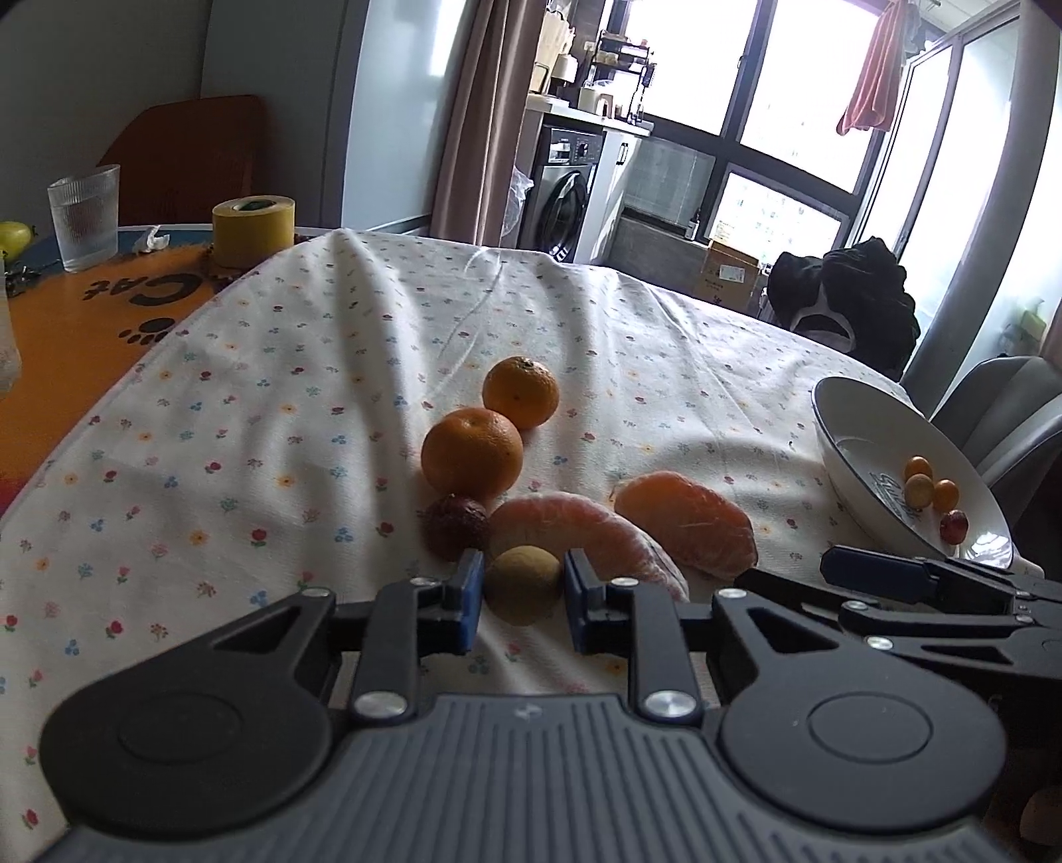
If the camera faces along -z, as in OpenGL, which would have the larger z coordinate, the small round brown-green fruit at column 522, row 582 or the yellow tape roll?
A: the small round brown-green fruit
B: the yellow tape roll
A
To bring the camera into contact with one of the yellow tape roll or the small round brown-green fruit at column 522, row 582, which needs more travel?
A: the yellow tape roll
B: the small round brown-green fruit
A
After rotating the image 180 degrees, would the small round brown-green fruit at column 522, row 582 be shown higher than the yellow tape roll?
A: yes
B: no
A
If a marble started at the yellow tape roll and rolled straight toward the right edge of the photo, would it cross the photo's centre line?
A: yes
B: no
A
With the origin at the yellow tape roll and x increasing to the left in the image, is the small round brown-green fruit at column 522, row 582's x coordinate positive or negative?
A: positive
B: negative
B
